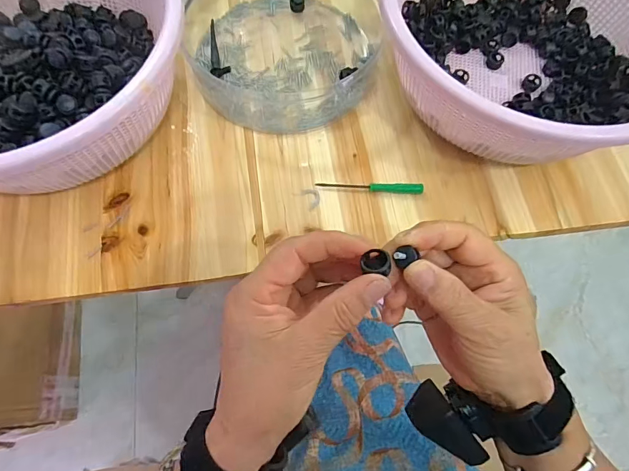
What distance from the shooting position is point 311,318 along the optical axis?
0.21 meters

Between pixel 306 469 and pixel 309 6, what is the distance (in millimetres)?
511

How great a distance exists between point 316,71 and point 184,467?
36.8 cm

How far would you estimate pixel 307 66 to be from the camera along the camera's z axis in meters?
0.42

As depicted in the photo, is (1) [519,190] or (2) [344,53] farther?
(2) [344,53]

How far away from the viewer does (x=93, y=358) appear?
1.05 meters

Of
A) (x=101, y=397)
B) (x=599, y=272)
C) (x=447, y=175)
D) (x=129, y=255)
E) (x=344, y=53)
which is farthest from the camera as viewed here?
(x=599, y=272)

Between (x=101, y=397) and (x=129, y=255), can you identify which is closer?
(x=129, y=255)

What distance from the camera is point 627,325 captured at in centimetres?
114.0

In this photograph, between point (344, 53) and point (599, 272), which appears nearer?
point (344, 53)

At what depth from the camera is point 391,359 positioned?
54.7 cm

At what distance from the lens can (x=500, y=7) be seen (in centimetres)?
44.0

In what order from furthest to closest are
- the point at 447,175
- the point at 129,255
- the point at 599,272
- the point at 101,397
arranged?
the point at 599,272
the point at 101,397
the point at 447,175
the point at 129,255

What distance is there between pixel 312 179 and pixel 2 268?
278 millimetres

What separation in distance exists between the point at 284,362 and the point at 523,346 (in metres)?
0.14

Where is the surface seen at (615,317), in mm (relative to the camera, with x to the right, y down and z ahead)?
(861, 234, 1139)

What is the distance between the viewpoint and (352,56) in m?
0.43

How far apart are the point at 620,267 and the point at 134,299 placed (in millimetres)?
1409

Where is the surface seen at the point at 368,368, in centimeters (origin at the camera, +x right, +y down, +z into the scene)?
(7.4, 18.2, 54.4)

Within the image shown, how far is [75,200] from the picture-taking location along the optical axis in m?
0.36

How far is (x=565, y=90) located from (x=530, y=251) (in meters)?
0.95

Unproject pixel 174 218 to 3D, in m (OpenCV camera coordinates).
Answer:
(-0.126, -0.015, 0.360)

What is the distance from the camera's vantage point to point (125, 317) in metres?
1.07
